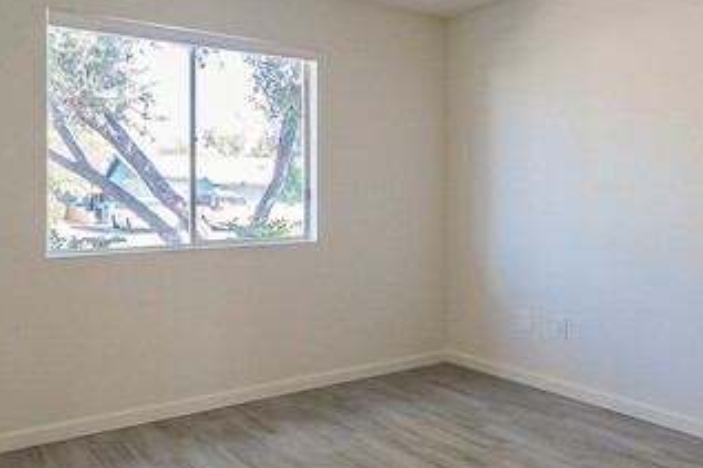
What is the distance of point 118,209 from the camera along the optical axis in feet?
12.3

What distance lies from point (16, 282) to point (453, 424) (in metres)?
2.29

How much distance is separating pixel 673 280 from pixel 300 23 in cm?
274

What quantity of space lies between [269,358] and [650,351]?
2.27m

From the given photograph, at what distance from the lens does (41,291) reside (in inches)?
138

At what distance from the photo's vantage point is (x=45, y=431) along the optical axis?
3513 millimetres

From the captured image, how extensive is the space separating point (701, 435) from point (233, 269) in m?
2.77

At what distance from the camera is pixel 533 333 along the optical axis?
4034 mm

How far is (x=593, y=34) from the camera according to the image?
11.5 feet

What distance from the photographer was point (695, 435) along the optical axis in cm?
305

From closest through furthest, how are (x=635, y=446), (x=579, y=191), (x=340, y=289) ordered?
(x=635, y=446), (x=579, y=191), (x=340, y=289)

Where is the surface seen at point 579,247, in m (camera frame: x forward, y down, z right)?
(3.68, 0.08, 1.40)

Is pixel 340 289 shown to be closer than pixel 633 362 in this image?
No

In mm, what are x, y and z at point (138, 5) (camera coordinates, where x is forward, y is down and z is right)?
(3634, -1244, -1109)

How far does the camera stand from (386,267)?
4536 mm

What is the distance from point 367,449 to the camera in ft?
10.4

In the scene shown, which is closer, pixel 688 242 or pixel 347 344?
pixel 688 242

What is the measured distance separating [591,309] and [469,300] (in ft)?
3.68

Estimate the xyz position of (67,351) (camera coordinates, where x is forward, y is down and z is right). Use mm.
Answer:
(3577, 581, -1384)

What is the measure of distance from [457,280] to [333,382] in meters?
1.15

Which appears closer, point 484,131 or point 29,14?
point 29,14

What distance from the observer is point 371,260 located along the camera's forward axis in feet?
14.7

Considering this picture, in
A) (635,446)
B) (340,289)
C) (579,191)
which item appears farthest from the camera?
(340,289)
